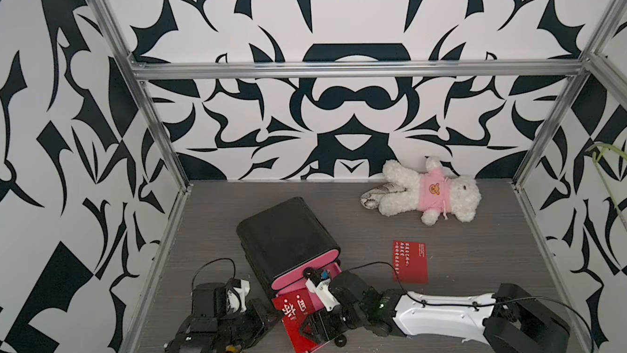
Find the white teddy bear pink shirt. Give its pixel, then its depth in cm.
(437, 192), 109.3 cm
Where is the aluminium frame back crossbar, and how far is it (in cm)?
(138, 68), 93.0 cm
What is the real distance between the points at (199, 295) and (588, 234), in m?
0.974
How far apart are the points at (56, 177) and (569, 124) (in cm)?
128.6
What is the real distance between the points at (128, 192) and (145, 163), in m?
0.119
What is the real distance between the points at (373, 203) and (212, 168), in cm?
57.1
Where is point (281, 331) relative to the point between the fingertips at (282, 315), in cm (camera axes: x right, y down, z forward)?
0.0, 3.1, -1.5
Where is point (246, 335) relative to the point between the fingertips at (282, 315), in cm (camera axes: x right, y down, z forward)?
-5.7, 1.1, -10.7
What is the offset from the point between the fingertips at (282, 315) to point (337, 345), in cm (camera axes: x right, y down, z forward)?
13.0, 7.6, 1.7
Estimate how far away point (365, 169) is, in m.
1.239
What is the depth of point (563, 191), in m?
1.044
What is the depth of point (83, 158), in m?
0.784
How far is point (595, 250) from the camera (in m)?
0.918
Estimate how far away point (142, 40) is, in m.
0.900
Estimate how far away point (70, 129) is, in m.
0.751
